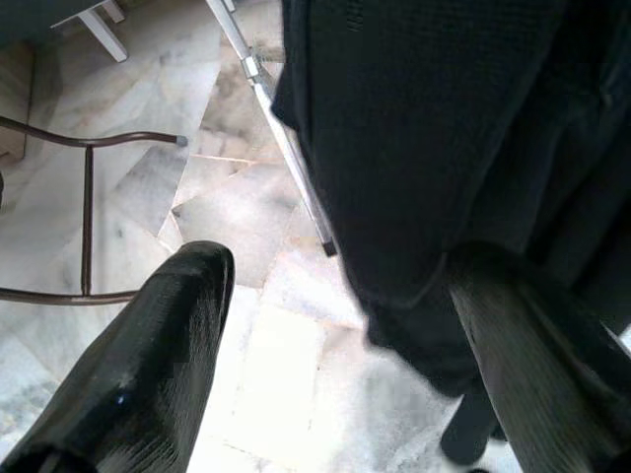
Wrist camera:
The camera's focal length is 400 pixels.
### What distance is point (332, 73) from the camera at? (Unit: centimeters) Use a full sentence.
Measured from the camera, point (332, 73) is 8.8 centimeters away.

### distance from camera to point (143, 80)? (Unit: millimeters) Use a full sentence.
Along the camera's viewing axis, point (143, 80) is 1221 millimeters out.

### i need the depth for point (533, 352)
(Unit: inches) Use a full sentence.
The distance from the camera to point (533, 352) is 2.6 inches.

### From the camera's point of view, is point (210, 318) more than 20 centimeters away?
Nope

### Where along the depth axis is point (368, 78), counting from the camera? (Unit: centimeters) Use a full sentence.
Point (368, 78) has a depth from the camera of 8.4 centimeters.

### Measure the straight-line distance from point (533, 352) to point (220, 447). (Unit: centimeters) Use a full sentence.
Measured point to point, point (533, 352) and point (220, 447) are 75.8 centimeters apart.

